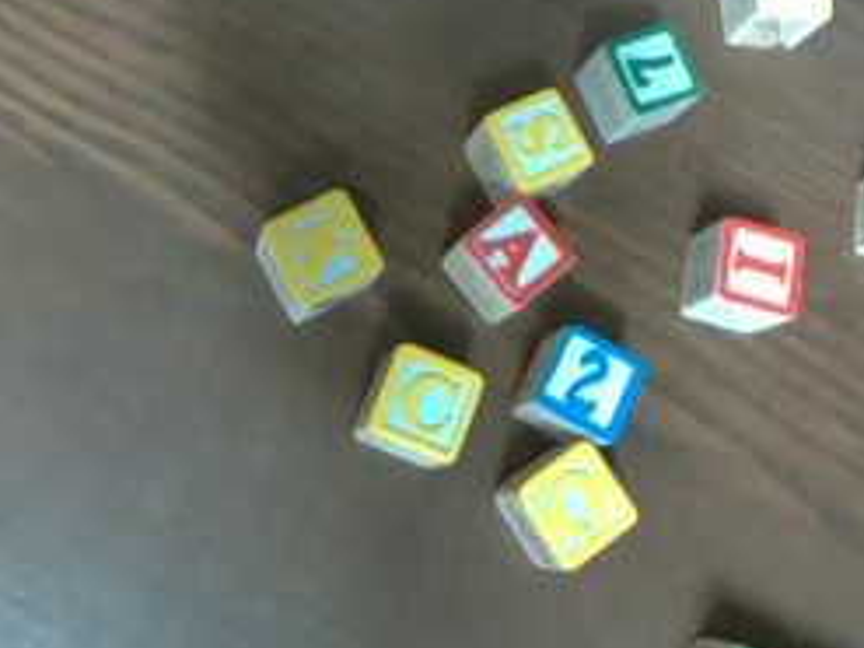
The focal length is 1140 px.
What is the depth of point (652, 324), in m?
0.409
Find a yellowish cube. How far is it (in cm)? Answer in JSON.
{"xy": [313, 243], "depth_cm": 36.4}
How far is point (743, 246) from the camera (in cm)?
39.2
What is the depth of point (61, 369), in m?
0.366
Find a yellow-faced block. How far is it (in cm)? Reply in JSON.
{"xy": [425, 401], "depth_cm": 35.5}
